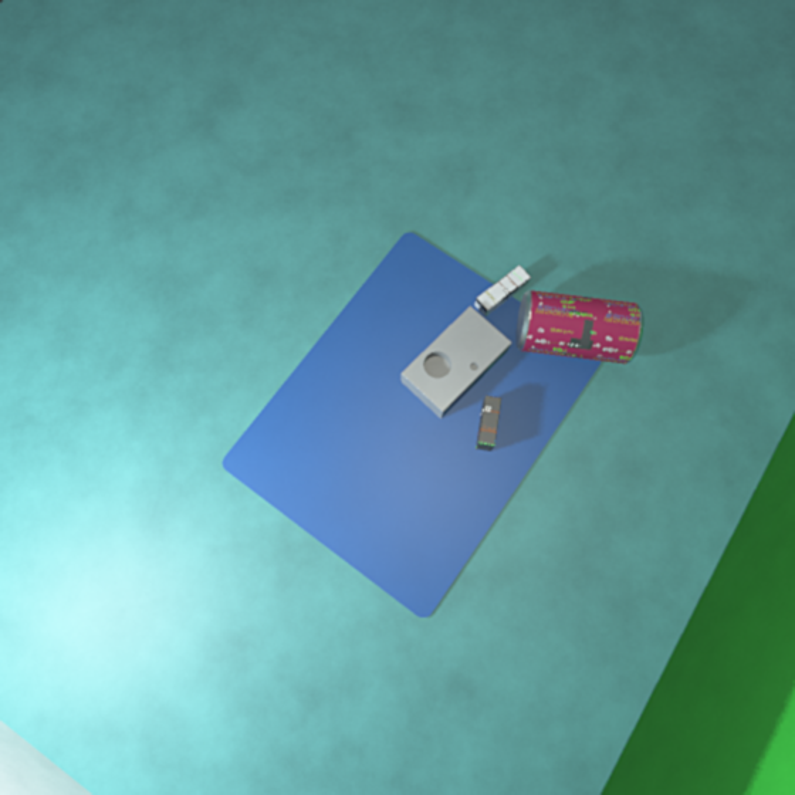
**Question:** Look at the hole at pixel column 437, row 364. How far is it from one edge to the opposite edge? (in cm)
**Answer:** ~3.0 cm

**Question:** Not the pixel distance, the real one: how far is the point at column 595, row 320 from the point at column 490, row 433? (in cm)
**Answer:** ~15.9 cm

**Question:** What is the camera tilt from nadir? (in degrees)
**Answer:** ~15°

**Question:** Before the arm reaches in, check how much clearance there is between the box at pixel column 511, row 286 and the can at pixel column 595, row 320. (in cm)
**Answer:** ~1.6 cm

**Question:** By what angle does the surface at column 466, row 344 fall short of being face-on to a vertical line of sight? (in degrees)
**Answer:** ~0°

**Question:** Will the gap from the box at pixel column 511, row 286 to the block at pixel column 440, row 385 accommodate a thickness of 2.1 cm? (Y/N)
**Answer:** N

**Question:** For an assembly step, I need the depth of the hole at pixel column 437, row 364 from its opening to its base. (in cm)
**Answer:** ~1.7 cm

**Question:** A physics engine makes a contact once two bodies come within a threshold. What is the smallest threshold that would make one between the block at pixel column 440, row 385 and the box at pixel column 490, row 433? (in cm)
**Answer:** ~2.0 cm

